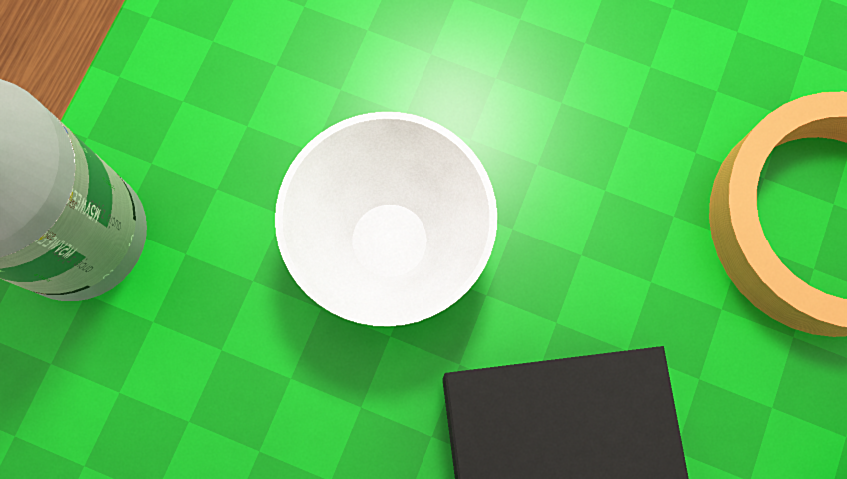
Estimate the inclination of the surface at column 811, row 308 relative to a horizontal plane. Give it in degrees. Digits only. 1
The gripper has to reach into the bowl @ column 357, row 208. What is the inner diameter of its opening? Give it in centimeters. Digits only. 7.7
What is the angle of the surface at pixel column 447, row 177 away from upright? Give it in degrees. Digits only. 31
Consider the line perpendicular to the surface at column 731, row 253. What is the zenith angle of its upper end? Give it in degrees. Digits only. 90
